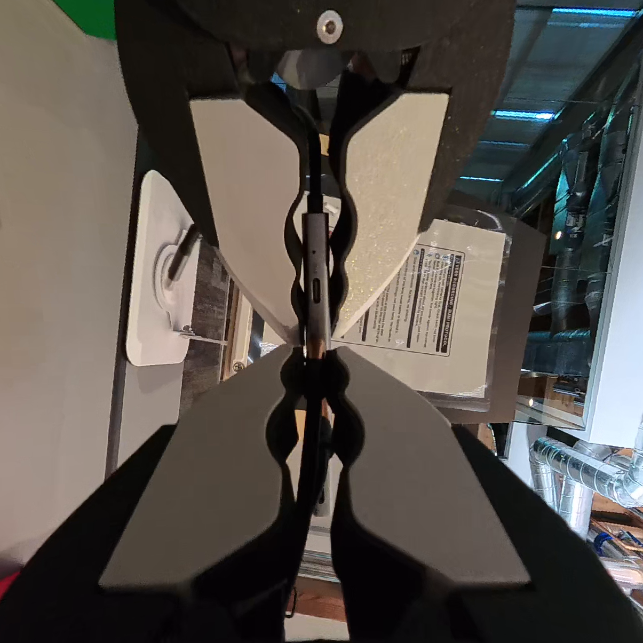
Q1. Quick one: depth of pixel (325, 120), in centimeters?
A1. 377.2 cm

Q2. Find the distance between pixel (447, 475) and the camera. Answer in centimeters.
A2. 7.9 cm

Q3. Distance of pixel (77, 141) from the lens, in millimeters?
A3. 396 mm

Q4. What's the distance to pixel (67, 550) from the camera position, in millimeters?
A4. 64 mm

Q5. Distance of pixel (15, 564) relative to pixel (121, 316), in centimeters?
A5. 25.6 cm

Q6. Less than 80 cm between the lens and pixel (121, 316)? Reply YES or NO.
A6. YES

